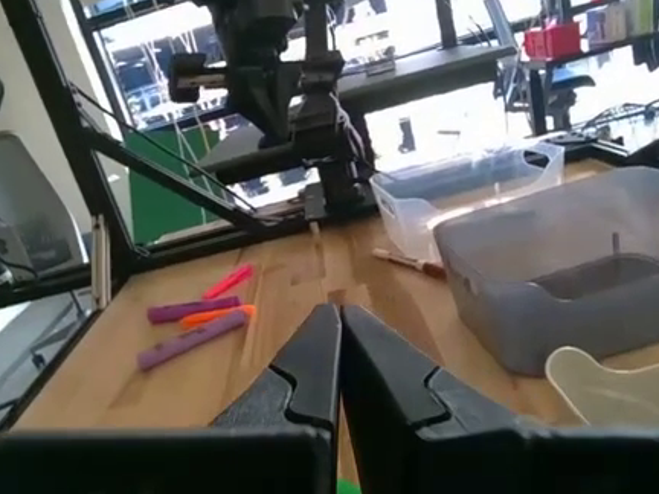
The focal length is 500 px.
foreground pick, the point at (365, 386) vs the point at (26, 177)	The point at (365, 386).
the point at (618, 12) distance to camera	2193 mm.
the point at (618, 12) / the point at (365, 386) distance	2660 mm.
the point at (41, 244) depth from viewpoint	2136 mm.
